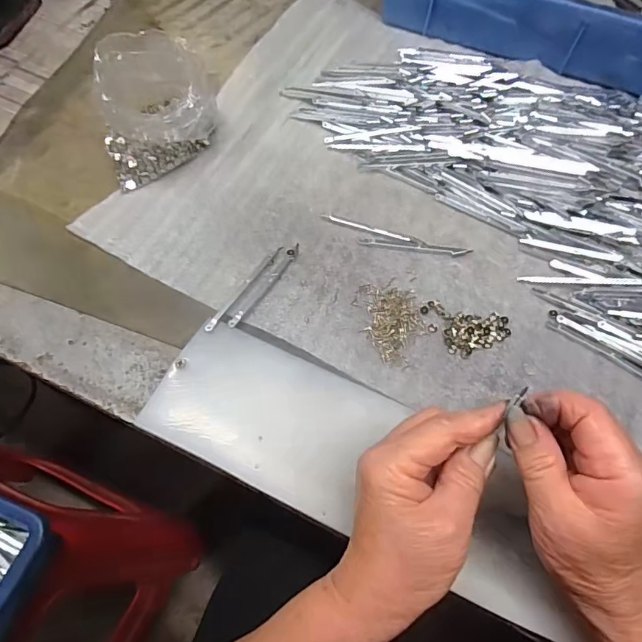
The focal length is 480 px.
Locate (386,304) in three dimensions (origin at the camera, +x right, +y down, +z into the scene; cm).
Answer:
(5.1, -1.3, 37.7)

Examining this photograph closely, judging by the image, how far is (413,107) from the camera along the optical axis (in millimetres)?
444

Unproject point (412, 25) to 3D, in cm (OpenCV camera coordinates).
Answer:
(9.7, -31.4, 51.3)

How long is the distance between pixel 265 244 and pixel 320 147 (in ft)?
0.388

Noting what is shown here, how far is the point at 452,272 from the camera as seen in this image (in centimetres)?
39.8

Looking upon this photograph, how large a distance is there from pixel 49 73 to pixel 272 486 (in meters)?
0.459

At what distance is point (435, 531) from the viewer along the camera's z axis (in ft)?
0.706

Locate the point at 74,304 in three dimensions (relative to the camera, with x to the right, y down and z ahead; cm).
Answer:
(-19.1, -1.2, 37.3)

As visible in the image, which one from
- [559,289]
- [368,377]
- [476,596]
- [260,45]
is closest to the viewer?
[476,596]

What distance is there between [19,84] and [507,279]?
0.492 m

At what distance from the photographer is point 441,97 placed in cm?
44.3

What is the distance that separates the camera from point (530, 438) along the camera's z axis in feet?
0.788

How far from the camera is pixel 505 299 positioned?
0.388 metres

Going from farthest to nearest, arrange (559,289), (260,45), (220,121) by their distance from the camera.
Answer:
(260,45) → (220,121) → (559,289)

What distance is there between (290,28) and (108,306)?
0.357 m

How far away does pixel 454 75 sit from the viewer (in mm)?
469

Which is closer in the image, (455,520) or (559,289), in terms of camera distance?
(455,520)

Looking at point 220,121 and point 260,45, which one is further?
point 260,45

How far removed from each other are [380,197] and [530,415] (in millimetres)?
251

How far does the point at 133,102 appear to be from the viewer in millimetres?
434

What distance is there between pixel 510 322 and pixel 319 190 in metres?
0.198

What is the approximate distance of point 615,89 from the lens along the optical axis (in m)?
0.490

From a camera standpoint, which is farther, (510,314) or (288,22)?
(288,22)
